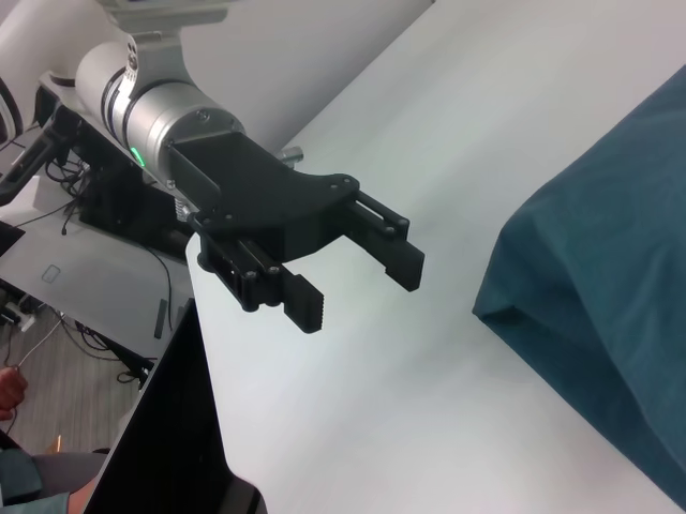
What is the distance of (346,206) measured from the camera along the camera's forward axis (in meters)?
0.32

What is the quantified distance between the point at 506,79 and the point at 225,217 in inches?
13.93

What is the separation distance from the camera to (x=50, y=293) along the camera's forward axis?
1932 millimetres

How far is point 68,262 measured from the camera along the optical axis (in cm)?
196.7

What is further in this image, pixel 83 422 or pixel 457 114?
pixel 83 422

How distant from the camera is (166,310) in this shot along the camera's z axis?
2124 millimetres

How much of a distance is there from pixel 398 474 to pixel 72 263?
180.9 cm

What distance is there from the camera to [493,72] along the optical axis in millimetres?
586

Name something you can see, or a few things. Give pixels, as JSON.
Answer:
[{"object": "shirt", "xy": [611, 268]}]

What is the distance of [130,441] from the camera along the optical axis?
0.68m

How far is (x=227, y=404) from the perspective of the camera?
1.832ft

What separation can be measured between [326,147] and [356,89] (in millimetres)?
92

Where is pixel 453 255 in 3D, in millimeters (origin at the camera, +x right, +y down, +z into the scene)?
(76, -3, 470)

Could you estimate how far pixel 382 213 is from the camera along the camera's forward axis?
12.60 inches

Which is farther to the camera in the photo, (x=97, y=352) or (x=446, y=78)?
(x=97, y=352)

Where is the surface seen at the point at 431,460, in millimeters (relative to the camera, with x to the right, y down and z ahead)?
(48, 117, 378)

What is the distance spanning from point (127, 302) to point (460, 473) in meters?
1.85

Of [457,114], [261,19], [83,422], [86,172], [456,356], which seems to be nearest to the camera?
[456,356]
